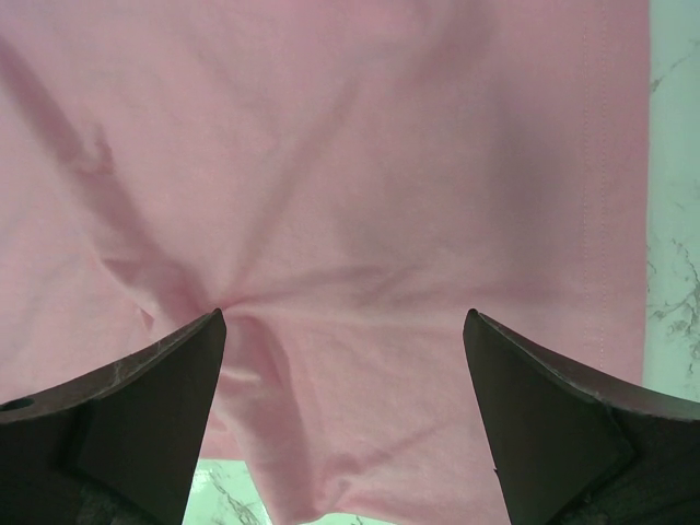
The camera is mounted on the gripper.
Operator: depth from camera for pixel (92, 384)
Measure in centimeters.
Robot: 8.6 centimeters
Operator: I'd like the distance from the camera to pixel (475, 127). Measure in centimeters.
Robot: 18.1 centimeters
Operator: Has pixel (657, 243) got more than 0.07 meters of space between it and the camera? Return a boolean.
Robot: True
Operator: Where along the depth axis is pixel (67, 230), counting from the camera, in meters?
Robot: 0.259 meters
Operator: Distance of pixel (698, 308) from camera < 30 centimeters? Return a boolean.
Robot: True
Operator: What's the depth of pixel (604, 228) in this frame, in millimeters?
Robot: 173 millimeters
